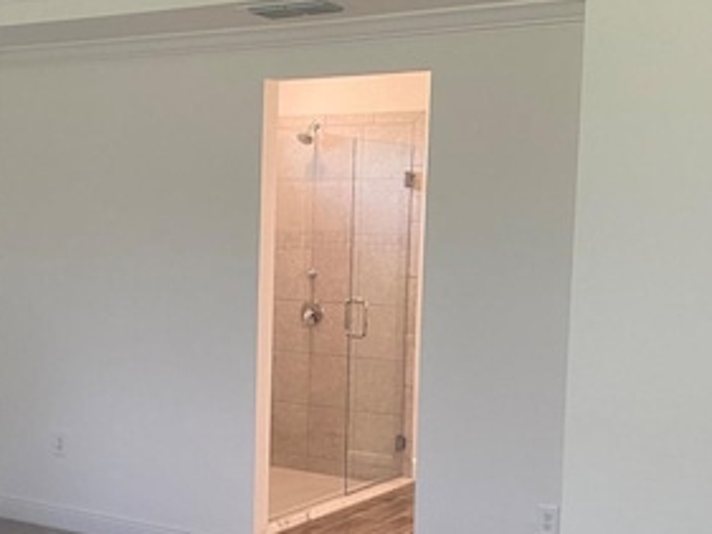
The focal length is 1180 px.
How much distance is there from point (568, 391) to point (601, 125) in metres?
0.76

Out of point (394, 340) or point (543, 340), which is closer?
point (543, 340)

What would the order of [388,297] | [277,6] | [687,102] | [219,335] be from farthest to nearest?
[388,297], [219,335], [277,6], [687,102]

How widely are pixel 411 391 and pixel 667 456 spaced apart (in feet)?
11.9

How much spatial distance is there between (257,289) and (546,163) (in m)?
1.37

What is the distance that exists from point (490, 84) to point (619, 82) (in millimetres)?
1251

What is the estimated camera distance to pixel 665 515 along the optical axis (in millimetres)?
3355

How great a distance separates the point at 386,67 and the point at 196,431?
1.81 meters

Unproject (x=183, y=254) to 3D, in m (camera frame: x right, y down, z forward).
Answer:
(-0.78, -0.06, 5.28)

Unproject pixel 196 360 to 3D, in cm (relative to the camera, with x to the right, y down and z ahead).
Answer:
(-72, 42, 527)

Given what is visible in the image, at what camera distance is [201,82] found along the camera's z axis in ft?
17.2

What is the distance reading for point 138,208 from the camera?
5392 millimetres

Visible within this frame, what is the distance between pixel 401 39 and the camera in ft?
15.7

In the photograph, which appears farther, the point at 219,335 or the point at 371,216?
the point at 371,216

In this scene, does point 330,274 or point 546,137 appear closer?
point 546,137

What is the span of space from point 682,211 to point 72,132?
317cm

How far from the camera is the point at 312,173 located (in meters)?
7.02

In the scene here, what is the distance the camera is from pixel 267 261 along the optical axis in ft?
16.9

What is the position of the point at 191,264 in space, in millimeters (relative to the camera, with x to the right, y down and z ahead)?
(-742, -12, 5263)

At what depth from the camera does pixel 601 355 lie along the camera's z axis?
3.43 m

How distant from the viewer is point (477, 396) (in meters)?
4.65

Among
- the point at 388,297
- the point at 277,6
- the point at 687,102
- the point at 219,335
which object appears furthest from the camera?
the point at 388,297

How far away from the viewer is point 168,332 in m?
5.33
